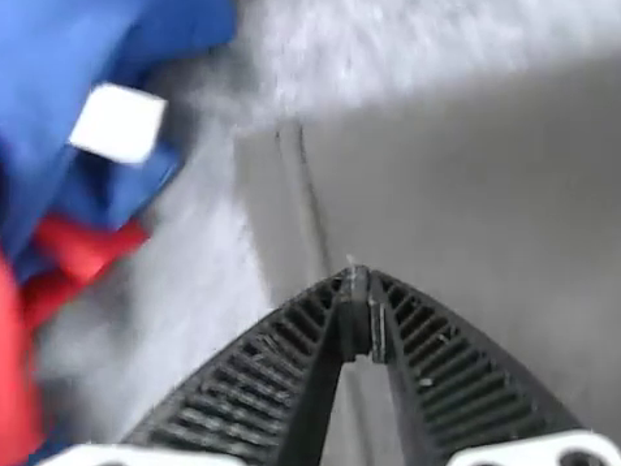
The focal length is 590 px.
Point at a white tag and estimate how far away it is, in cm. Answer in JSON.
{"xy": [117, 121], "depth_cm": 13.3}
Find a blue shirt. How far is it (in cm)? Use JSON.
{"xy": [78, 29], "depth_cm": 12.6}
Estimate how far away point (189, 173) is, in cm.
17.0
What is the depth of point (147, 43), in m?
0.135
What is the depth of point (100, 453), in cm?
7.3
